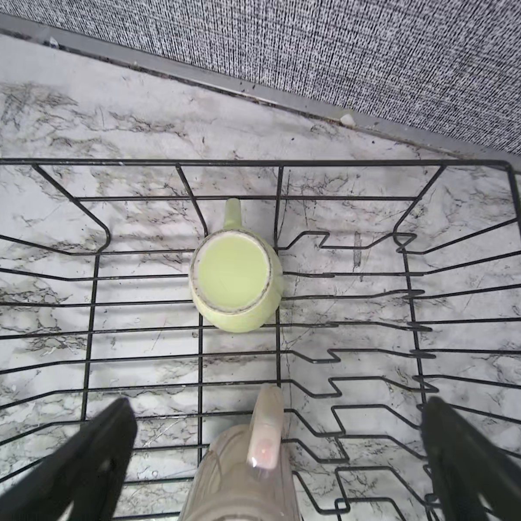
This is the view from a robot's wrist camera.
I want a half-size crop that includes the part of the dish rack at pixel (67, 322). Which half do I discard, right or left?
Right
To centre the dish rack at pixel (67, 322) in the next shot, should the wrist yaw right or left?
Left
